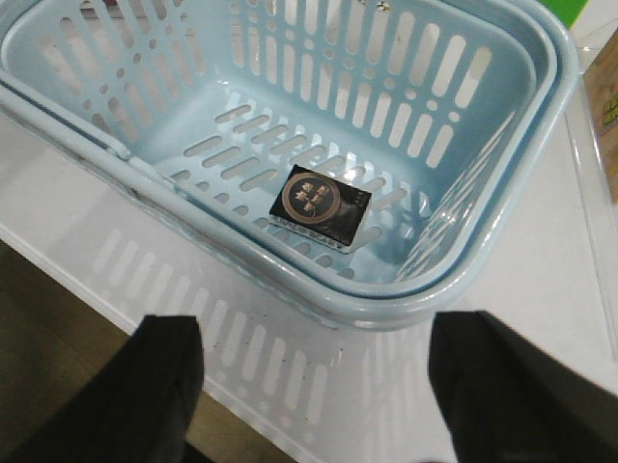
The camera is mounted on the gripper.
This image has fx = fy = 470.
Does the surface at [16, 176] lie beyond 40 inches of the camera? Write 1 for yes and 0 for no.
0
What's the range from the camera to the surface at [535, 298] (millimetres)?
400 millimetres.
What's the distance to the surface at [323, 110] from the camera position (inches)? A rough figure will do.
18 inches.
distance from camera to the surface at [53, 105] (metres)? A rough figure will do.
0.25 metres.
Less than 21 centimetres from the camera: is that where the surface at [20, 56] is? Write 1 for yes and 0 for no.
0
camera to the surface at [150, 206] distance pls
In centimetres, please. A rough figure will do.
24 centimetres.
